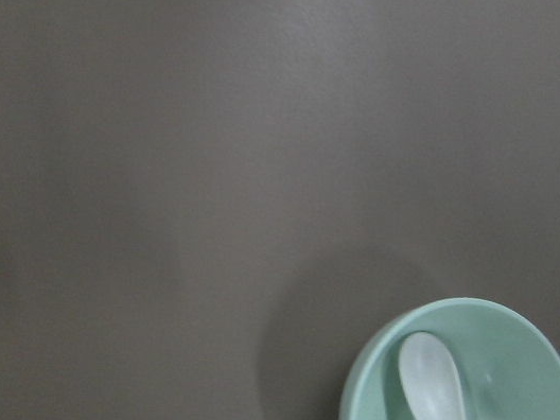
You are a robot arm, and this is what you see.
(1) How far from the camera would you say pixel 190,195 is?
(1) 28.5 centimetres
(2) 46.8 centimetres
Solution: 1
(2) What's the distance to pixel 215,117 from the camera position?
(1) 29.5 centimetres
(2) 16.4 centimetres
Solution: 1
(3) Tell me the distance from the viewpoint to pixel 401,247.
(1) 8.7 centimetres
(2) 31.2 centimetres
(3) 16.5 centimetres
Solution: 2
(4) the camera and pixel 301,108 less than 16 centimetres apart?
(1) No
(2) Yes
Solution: 1
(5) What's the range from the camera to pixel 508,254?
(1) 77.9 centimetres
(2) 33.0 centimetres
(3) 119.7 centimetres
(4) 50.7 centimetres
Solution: 2
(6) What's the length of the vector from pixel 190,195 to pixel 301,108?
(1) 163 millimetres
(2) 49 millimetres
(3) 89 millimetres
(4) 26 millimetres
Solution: 3
